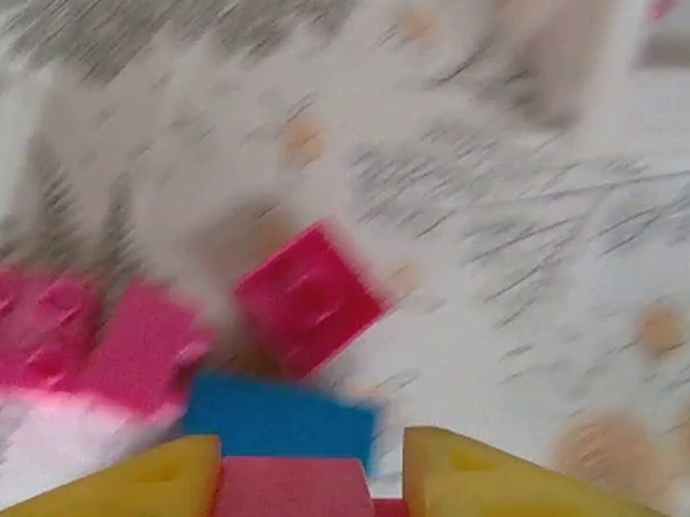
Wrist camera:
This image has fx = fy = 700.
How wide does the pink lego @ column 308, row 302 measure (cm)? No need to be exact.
3
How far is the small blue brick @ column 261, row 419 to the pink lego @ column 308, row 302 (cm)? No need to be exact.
4
